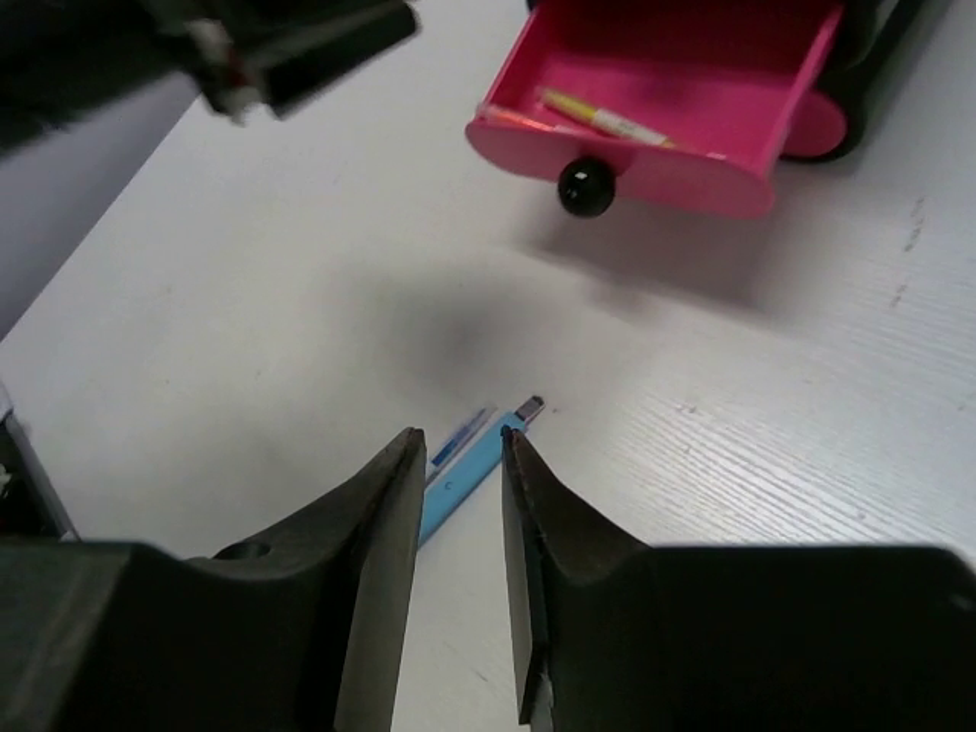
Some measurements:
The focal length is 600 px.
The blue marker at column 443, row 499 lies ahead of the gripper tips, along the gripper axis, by 8.5 centimeters.
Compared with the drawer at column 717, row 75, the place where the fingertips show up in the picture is lower.
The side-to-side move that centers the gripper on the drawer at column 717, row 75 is 12.6 centimeters right.
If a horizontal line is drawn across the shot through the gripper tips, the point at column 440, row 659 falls below it.
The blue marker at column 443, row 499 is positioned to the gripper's left.
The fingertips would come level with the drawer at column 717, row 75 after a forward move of 24.0 centimeters.
